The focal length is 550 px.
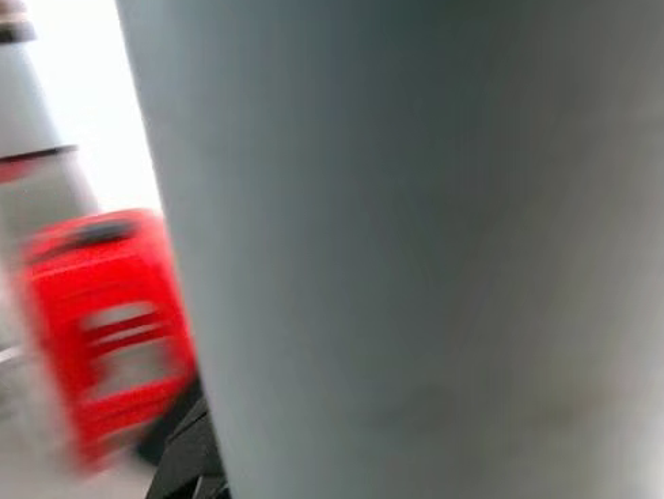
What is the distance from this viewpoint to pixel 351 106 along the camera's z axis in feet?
0.124

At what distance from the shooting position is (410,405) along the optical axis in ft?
0.152

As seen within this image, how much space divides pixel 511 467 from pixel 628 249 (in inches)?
0.91

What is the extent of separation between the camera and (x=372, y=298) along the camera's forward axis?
4.3 centimetres

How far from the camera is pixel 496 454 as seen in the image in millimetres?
49

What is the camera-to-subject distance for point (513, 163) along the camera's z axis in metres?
0.038

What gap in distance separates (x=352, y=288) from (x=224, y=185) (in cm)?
1.3

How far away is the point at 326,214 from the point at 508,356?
1.9cm

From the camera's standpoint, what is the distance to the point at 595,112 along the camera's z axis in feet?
0.119

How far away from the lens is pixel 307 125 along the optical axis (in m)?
0.039

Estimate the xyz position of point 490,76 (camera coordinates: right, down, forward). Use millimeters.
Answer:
(11, -11, 36)

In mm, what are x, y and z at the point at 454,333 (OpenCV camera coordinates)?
(10, 7, 43)

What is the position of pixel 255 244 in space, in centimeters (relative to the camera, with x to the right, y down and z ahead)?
(-0.6, 0.0, 4.5)

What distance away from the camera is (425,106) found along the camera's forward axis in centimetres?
3.7

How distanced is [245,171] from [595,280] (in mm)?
28

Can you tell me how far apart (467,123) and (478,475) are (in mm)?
33

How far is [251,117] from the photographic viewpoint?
40 millimetres

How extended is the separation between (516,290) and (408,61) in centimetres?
1.9
